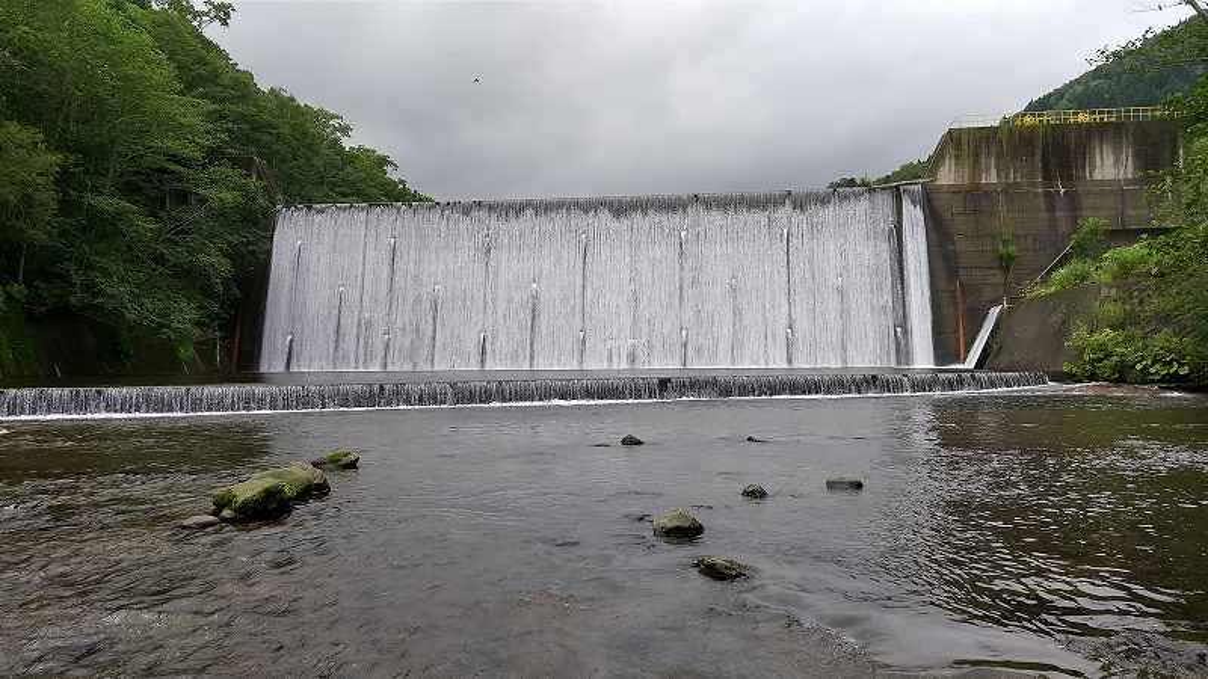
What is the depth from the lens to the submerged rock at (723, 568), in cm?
453.5
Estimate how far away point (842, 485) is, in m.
7.148
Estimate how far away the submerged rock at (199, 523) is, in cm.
578.1
